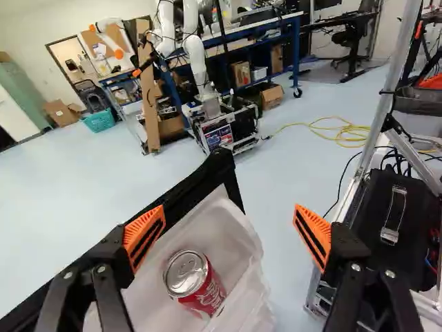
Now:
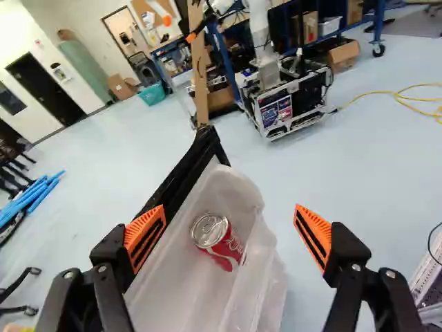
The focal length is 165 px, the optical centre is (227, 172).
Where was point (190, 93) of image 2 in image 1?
[140, 121]
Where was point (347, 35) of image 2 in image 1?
[274, 81]
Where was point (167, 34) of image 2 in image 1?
[118, 66]
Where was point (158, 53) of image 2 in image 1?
[108, 82]
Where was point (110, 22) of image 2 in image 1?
[55, 49]
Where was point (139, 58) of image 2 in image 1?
[86, 85]
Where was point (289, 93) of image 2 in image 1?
[228, 123]
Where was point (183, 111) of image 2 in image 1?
[133, 138]
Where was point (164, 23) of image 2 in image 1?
[116, 56]
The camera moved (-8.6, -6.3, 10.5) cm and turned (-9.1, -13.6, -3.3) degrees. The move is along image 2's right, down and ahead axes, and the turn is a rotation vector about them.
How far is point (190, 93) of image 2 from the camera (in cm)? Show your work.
Same point in image 1: (140, 121)
Lens distortion: small
Without the rotation = (140, 121) rotated by (9.1, 13.6, 3.3) degrees = (185, 93)
Shift in x = 185 - 190 = -5 px, too small to triangulate
Estimated depth ≈ 197.9 cm
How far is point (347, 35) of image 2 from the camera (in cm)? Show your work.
Same point in image 1: (274, 81)
Lens distortion: small
Without the rotation = (274, 81) rotated by (9.1, 13.6, 3.3) degrees = (337, 34)
Shift in x = 337 - 347 = -10 px
Pixels from centre = 337 - 227 = 110 px
Depth = (focal length · move right - pixels from centre · move ahead) / shift = (165 · (-8.6) - 110 · 10.5) / (-10) = (-1419 - 1155) / (-10) = -2574 / (-10) = 257.4 cm
